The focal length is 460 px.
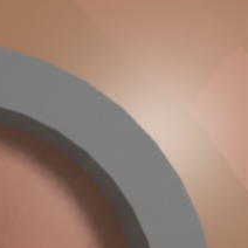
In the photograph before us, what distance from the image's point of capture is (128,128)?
3.34 inches

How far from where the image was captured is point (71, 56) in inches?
4.32

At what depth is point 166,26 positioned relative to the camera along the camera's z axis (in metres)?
0.12

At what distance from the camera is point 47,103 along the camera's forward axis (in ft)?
0.27

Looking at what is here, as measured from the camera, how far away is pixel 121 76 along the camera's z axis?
11.1 centimetres
